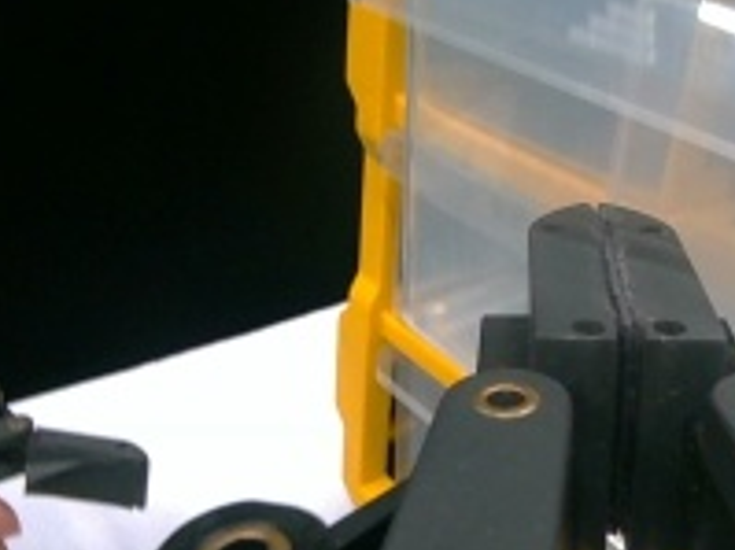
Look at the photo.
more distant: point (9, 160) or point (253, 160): point (253, 160)
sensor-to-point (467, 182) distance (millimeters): 271
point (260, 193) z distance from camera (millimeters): 1114
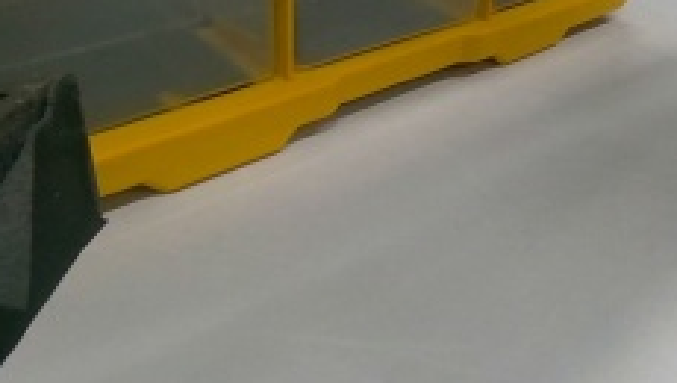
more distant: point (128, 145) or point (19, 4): point (128, 145)
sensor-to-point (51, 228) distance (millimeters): 82
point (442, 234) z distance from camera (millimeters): 223
